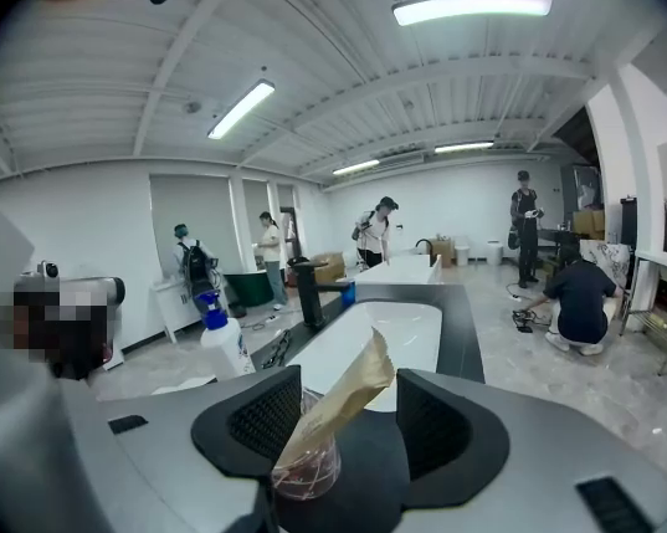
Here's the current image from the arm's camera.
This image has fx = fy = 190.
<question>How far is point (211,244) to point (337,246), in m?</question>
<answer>Just about 3.62 metres.</answer>
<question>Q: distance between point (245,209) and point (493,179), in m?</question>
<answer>Just about 5.60 metres.</answer>
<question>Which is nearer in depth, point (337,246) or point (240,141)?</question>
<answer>Point (240,141).</answer>
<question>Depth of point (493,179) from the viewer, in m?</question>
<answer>I'd estimate 3.32 metres.</answer>
